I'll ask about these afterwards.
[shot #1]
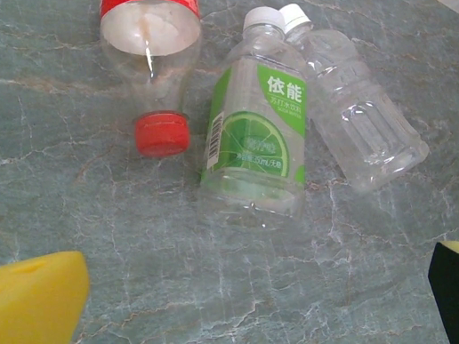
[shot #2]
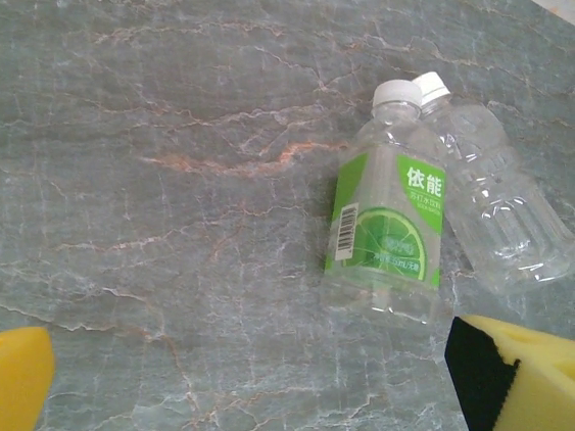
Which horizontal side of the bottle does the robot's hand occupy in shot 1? right
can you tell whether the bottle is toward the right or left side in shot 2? right
